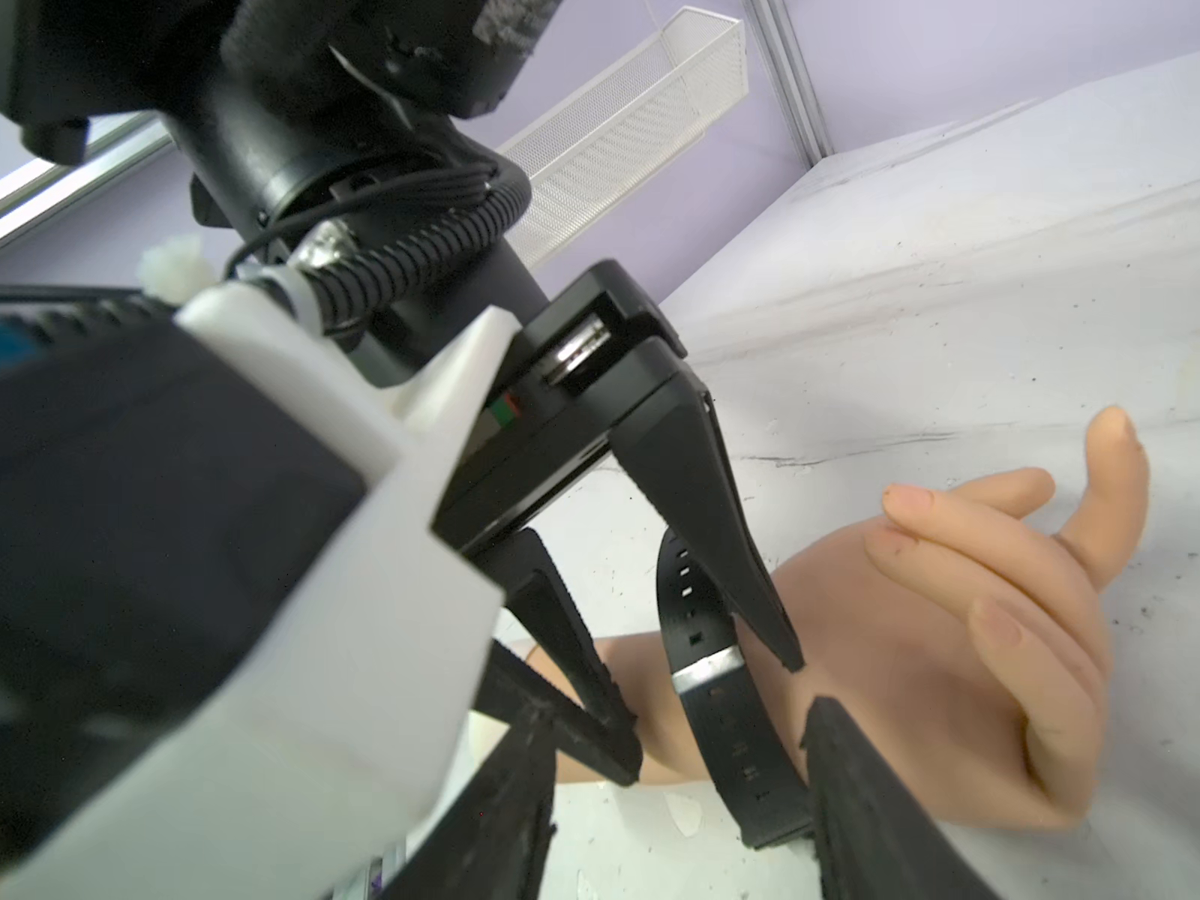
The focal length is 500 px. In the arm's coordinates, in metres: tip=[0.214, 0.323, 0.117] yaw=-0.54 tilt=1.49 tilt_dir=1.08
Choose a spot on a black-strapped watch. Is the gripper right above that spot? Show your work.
Black-strapped watch: at (751, 770)
Going straight down, the gripper lands at: (678, 728)
Gap right in the picture ≈ -0.006 m (measured parallel to the ground, though from here the point appears right of the landing spot)
Gap up in the picture ≈ 0.017 m (measured parallel to the ground, though from here the point appears below the landing spot)
Picture right, in the arm's axes = (cos(yaw), sin(yaw)) = (cos(-0.54), sin(-0.54)) = (0.858, -0.514)
Picture up, in the arm's axes = (-sin(yaw), cos(yaw)) = (0.514, 0.858)
Move = gap right × picture right + gap up × picture up = -0.006 × (0.858, -0.514) + 0.017 × (0.514, 0.858) = (0.004, 0.018) m
Goal = tip + move = (0.214, 0.323) + (0.004, 0.018) = (0.218, 0.341) m
Distance to move = √(0.004² + 0.018²) = 0.018 m
Lined up (within 0.02 m)? 0.018 < 0.02, so yes
